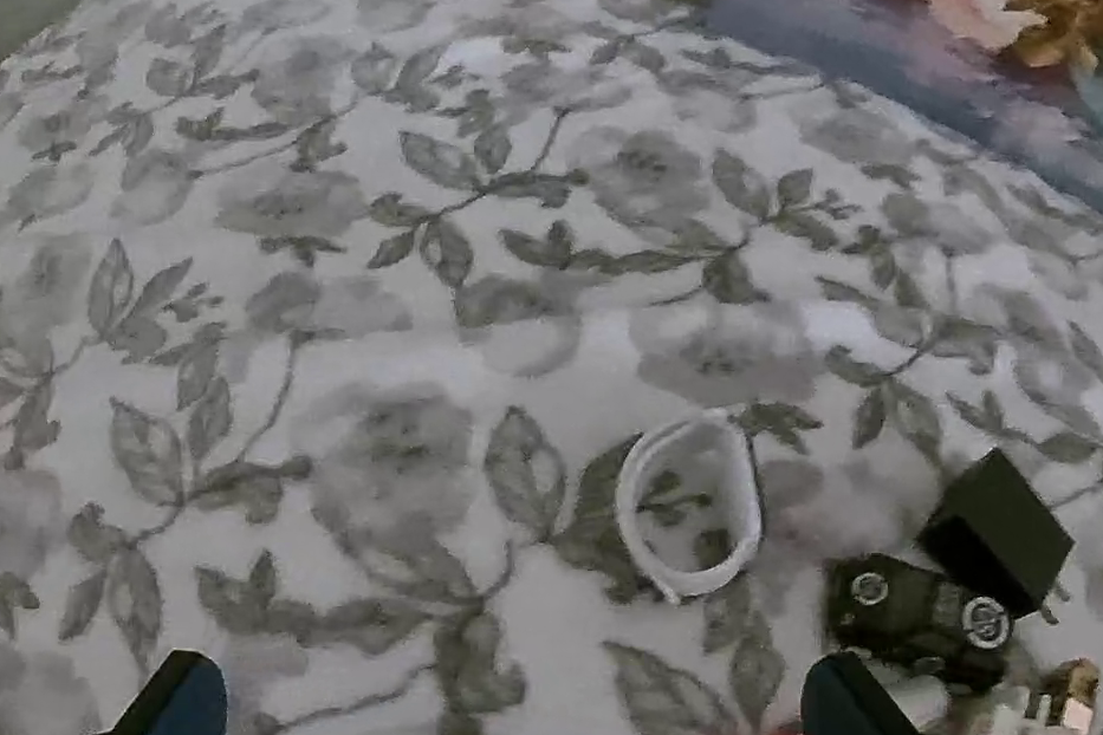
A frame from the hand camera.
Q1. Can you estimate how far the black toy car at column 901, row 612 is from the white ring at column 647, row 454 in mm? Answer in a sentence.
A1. The distance is about 100 mm.

